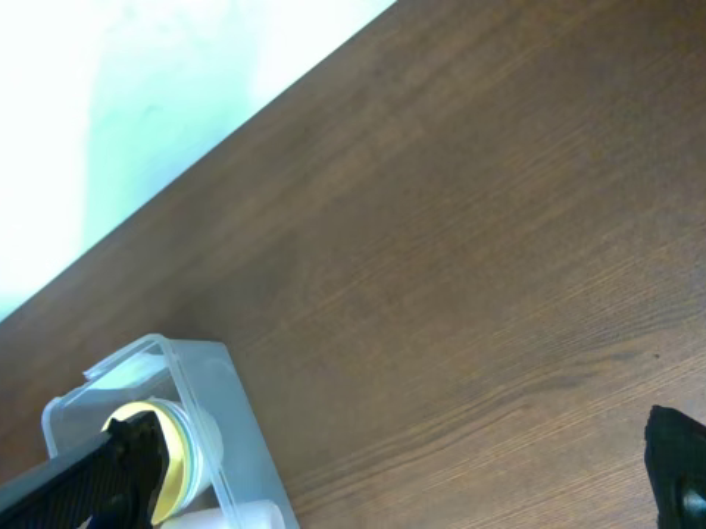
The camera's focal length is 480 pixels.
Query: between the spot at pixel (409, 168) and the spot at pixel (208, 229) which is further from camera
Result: The more distant is the spot at pixel (208, 229).
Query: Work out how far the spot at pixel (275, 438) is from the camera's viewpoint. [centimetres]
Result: It's roughly 51.1 cm from the lens.
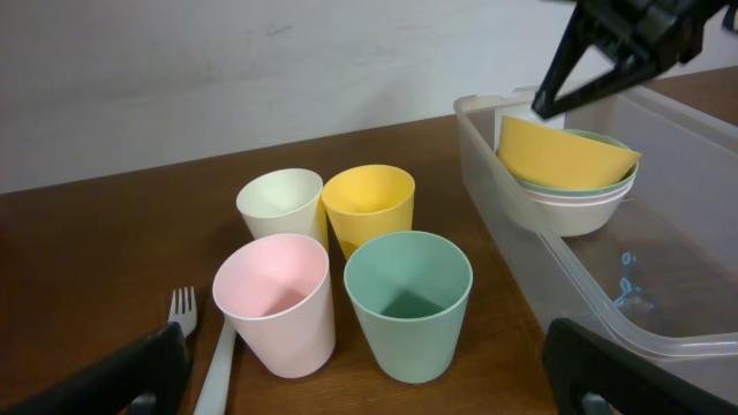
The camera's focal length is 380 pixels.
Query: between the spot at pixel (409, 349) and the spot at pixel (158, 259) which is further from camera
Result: The more distant is the spot at pixel (158, 259).
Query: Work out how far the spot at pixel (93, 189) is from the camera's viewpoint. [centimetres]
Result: It's roughly 56.3 cm from the lens.
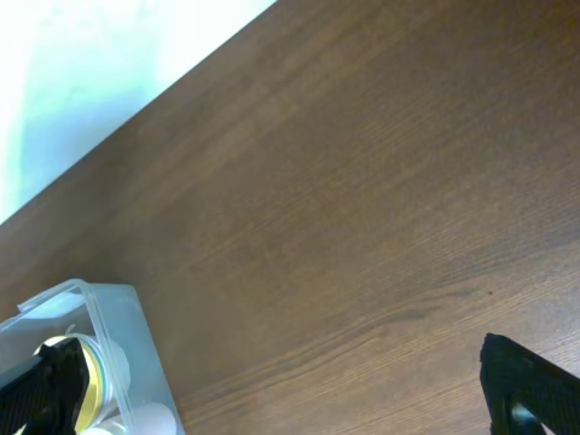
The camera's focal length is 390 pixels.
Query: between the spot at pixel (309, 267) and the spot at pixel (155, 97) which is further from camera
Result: The more distant is the spot at pixel (155, 97).
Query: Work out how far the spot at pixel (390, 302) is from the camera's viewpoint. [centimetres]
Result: It's roughly 41.9 cm from the lens.
